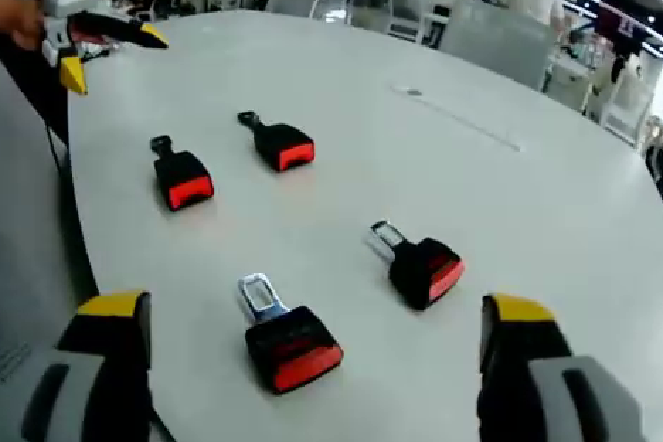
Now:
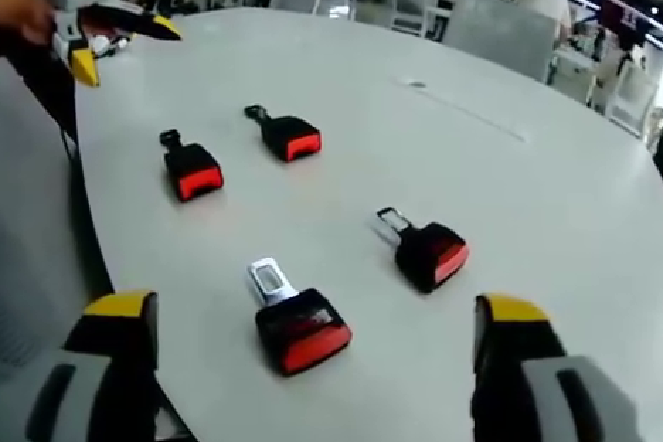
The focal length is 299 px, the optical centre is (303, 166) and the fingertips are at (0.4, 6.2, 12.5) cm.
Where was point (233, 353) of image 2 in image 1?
[223, 369]
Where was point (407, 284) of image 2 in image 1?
[400, 301]
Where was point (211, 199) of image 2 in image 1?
[202, 209]
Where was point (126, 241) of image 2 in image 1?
[116, 250]
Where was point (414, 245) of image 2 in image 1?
[408, 261]
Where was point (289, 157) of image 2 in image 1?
[282, 167]
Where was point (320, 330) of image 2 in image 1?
[312, 350]
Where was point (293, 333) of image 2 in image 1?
[284, 352]
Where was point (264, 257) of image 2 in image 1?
[255, 272]
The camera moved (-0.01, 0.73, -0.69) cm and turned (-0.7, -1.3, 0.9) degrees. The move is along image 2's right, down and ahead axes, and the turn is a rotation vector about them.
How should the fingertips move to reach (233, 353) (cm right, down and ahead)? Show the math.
Same point in image 1: (223, 369)
Lens distortion: too large to triangulate
Estimated depth ≈ 16.8 cm
Right of the camera ≈ -4.7 cm
Down from the camera ≈ 12.5 cm
Offset = (right, down, depth) - fingertips = (-4.7, 12.5, 16.8) - (0.4, 6.2, 12.5) = (-5.1, 6.3, 4.3) cm
Would the fingertips close on that exact spot? no
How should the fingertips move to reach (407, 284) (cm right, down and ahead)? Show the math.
Same point in image 1: (400, 301)
Lens distortion: too large to triangulate
Estimated depth ≈ 21.7 cm
Right of the camera ≈ 8.3 cm
Down from the camera ≈ 9.4 cm
Offset = (right, down, depth) - fingertips = (8.3, 9.4, 21.7) - (0.4, 6.2, 12.5) = (7.9, 3.2, 9.2) cm
Would the fingertips close on that exact spot? no
